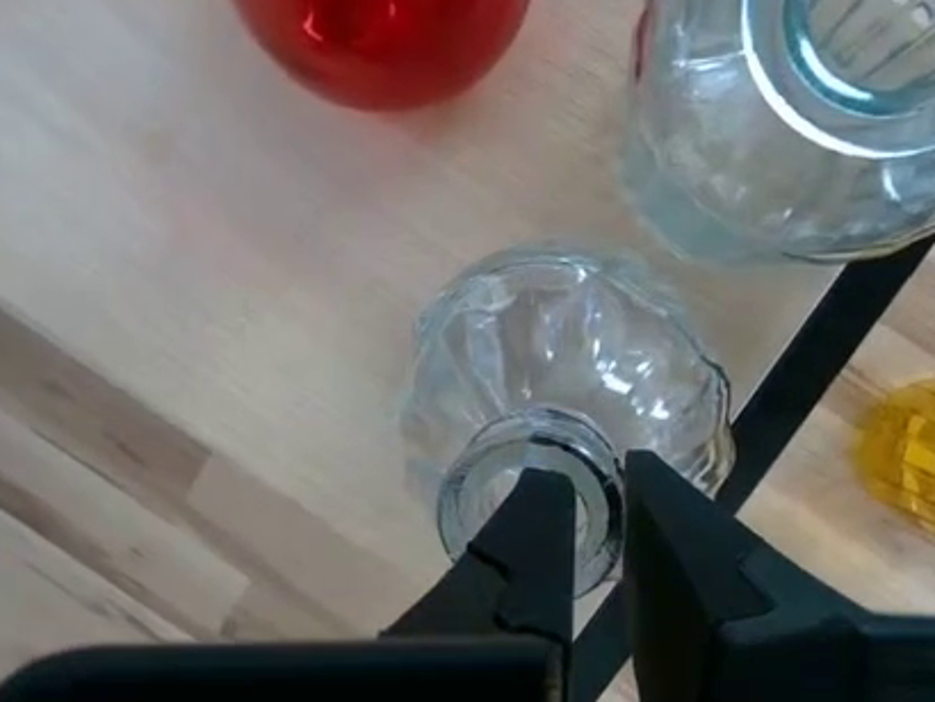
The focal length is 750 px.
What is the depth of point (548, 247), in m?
0.192
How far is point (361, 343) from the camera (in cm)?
19.9
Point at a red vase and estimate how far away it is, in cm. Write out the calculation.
Pixel: (384, 26)
Opposite edges: (251, 29), (516, 29)
Span in pixels = 516 - 251 = 265 px
Actual span ≈ 5.7 cm
Depth = focal length · actual span / span in pixels = 750 · 5.7 / 265 = 16.1 cm
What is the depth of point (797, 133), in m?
0.107
